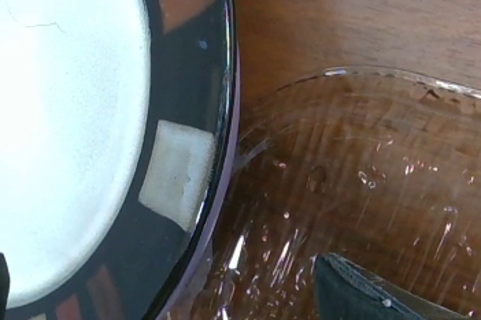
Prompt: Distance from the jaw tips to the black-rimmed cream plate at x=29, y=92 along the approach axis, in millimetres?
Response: 74

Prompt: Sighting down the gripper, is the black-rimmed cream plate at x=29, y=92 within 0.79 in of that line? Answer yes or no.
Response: no

